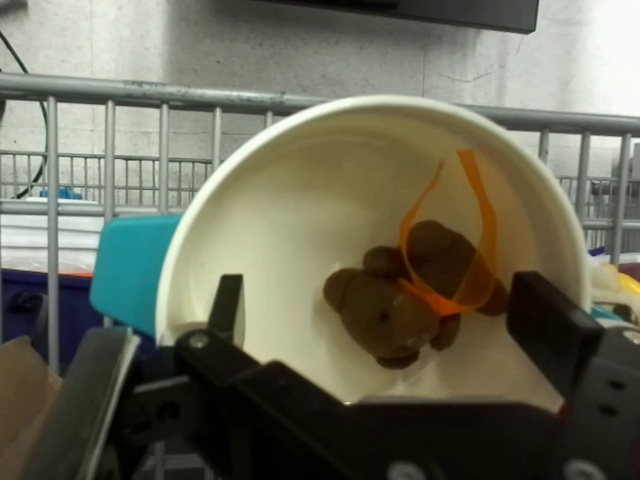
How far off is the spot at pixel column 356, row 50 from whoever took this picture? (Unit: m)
0.916 metres
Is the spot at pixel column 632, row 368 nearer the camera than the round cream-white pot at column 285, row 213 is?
yes
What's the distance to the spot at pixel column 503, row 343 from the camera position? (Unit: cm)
17.2 centimetres
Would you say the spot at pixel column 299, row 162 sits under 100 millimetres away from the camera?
no
